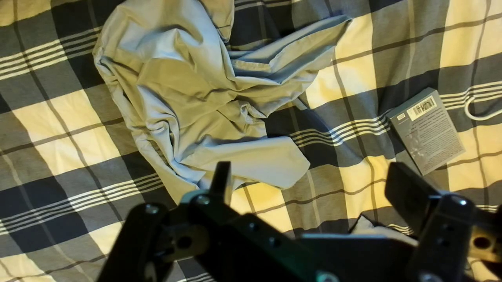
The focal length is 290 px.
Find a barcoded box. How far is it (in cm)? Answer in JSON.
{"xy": [427, 133], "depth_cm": 63.1}
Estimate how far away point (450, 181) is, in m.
0.71
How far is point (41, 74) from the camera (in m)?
0.57
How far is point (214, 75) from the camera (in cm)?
53.9
